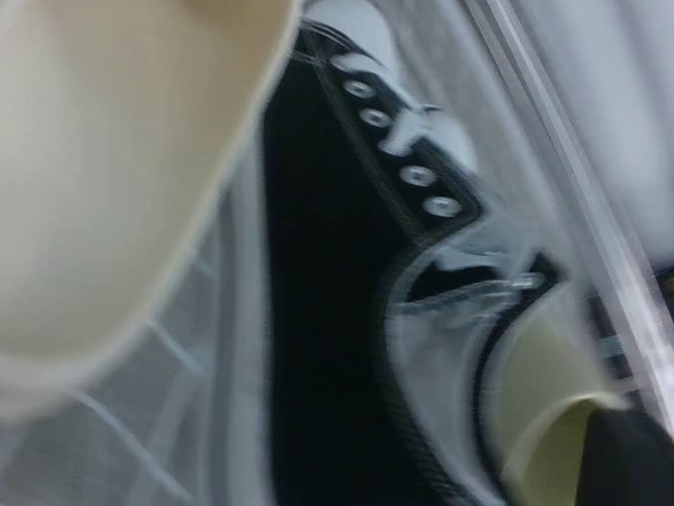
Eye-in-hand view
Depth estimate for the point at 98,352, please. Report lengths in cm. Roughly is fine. 22
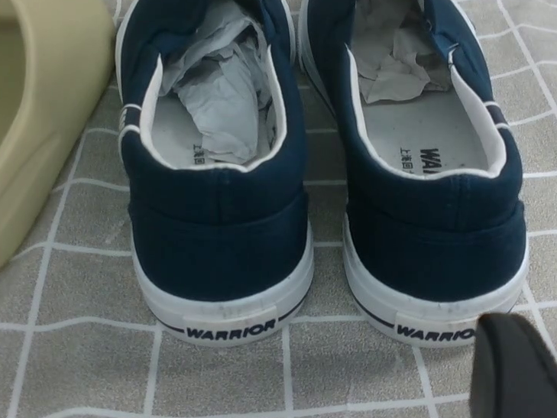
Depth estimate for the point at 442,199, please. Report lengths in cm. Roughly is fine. 22
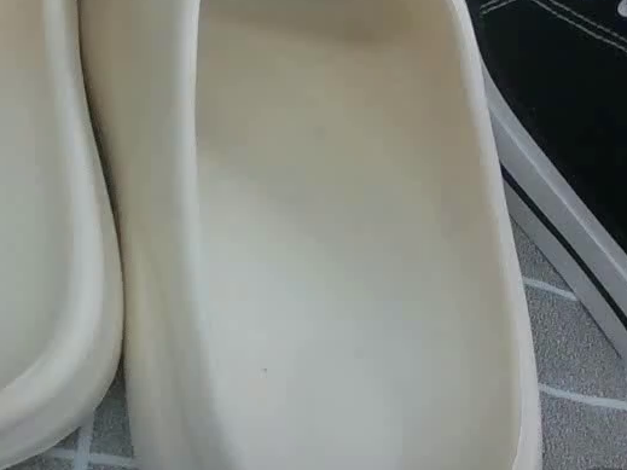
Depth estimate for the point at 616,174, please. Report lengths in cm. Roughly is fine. 31
